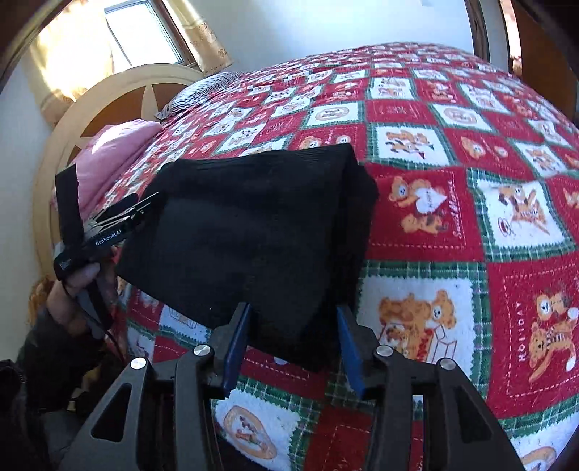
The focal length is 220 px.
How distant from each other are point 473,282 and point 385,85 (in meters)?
0.393

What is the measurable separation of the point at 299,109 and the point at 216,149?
0.165m

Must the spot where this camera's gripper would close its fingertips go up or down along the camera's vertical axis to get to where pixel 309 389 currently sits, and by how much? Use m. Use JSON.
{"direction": "down", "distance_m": 0.048}

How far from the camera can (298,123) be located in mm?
294

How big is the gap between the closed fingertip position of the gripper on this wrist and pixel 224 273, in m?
0.052

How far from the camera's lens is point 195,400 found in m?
0.049

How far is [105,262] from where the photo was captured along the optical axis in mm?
199

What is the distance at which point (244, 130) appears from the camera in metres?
0.367

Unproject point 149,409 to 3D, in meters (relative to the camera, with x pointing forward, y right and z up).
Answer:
(0.046, -0.046, -0.052)

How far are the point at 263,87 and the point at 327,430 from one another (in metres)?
0.755

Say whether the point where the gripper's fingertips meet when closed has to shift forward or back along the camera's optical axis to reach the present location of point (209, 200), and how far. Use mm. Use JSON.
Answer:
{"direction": "forward", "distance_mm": 46}

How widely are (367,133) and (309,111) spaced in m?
0.146

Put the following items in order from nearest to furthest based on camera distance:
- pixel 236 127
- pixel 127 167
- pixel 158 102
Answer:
pixel 236 127 < pixel 127 167 < pixel 158 102

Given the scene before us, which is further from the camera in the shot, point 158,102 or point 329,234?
point 158,102

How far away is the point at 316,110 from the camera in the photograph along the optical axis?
0.307 meters

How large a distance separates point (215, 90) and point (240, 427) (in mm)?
1537

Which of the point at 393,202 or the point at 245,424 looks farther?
the point at 393,202

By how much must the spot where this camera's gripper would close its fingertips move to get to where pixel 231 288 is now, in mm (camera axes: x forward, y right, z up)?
(6, -40, 12)

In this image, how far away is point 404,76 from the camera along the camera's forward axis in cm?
32.0

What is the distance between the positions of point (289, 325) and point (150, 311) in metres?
0.183

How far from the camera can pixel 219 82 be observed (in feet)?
3.537

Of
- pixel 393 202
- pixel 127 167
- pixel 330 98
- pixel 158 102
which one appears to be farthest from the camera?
pixel 158 102

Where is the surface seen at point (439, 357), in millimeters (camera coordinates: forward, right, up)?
(90, 79, -58)

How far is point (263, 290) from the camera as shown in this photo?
125 millimetres

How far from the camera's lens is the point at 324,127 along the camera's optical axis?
0.839ft

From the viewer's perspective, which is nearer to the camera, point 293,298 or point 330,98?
point 293,298

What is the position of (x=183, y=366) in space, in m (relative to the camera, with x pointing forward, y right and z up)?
(0.063, -0.038, -0.041)
